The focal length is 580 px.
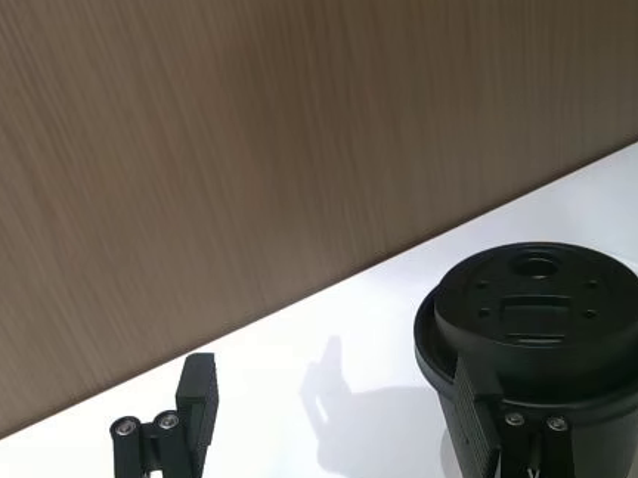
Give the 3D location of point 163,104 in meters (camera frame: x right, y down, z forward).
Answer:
(-0.089, -0.077, 0.334)

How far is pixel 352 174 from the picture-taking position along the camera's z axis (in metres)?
0.41

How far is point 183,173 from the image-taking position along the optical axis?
0.35 meters

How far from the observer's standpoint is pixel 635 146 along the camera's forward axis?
0.52m

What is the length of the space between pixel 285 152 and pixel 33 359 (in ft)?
0.67

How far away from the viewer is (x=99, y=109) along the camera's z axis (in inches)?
12.59

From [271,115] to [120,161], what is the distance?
0.10m

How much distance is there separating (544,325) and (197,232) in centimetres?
24.0

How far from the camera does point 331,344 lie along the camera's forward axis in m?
0.37

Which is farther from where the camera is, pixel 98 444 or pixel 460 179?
pixel 460 179

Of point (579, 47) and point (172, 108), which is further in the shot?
point (579, 47)

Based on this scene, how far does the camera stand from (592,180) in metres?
0.48

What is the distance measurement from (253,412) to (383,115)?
0.21 m

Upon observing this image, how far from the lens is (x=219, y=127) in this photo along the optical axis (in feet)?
1.16

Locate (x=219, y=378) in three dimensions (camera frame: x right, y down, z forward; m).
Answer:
(-0.063, 0.088, 0.364)

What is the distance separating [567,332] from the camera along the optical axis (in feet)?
0.60

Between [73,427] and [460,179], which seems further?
[460,179]

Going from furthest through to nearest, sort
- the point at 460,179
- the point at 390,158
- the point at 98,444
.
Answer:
1. the point at 460,179
2. the point at 390,158
3. the point at 98,444

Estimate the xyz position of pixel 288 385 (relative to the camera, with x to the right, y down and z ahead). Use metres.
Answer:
(-0.018, 0.087, 0.344)

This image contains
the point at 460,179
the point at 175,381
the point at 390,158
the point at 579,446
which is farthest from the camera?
the point at 460,179

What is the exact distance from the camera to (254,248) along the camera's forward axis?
0.40 metres

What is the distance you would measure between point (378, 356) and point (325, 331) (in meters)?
0.04

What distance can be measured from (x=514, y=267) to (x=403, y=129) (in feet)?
0.70
